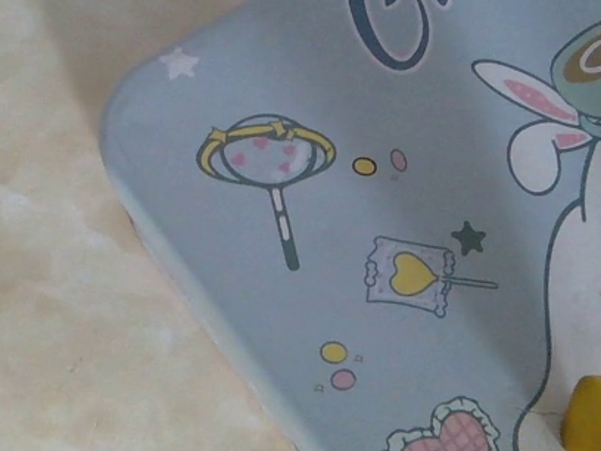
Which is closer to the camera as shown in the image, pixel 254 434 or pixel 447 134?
pixel 447 134

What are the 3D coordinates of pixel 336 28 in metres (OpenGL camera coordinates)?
(0.006, 0.035, -0.101)

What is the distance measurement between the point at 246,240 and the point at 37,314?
85 millimetres

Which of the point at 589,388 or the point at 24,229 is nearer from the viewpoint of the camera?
the point at 589,388

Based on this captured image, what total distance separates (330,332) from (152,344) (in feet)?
0.254

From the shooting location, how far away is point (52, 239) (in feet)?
0.508

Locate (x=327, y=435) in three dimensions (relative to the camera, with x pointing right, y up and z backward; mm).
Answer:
(4, -32, -91)

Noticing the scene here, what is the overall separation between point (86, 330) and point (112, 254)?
0.021m

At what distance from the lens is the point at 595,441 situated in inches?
3.59

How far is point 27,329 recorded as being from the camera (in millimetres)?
149

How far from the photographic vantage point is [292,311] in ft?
0.307

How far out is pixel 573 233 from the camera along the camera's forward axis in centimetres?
10.4

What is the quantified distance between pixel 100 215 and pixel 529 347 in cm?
11.3

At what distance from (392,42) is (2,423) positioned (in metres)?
0.130

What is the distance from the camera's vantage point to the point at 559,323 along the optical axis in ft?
0.330

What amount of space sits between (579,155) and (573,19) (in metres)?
0.028

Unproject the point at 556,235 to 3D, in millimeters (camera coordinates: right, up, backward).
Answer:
(45, -2, -103)

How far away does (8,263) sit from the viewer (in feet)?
0.495

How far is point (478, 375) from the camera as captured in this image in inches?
3.82

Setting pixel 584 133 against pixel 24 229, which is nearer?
pixel 584 133

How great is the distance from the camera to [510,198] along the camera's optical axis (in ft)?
0.340
